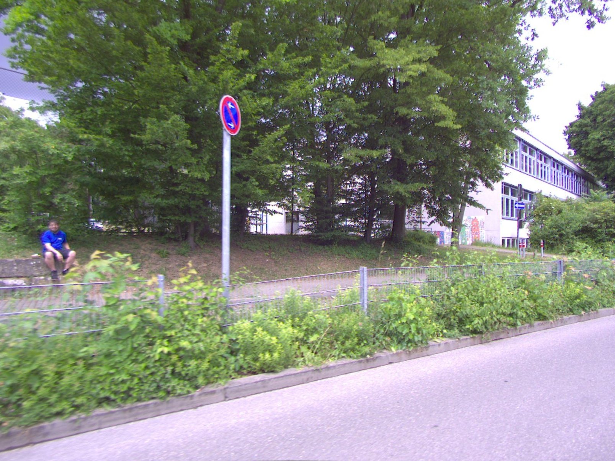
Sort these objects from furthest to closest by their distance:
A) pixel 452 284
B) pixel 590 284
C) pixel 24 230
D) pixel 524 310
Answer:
pixel 24 230 > pixel 590 284 > pixel 524 310 > pixel 452 284

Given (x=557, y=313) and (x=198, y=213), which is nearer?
(x=557, y=313)

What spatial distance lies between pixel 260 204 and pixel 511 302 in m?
8.57

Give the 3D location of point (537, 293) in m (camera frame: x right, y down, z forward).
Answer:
(3.95, 1.04, 6.61)

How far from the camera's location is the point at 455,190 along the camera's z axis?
52.4ft

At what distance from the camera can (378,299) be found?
5198 mm

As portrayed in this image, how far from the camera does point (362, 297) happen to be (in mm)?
4875

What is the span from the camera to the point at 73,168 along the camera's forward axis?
29.7 feet

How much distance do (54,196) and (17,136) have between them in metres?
1.41

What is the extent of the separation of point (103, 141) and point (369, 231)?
12.0 metres

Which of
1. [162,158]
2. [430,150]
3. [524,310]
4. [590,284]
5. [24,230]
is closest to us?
[524,310]

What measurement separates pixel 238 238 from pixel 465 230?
2209cm

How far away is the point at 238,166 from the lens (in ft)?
30.7

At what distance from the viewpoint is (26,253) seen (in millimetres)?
8460

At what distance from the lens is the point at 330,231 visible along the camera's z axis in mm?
14330

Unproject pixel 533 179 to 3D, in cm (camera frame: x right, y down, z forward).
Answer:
(2029, -442, 3467)

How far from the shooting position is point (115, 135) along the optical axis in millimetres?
10004

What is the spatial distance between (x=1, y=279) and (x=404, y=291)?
7960 millimetres

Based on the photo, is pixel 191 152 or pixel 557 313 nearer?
pixel 557 313

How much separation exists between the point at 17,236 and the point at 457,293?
9945 mm

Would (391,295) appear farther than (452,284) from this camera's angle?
No

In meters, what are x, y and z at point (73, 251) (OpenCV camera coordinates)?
(-5.40, 0.47, 8.57)

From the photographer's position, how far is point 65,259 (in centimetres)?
824
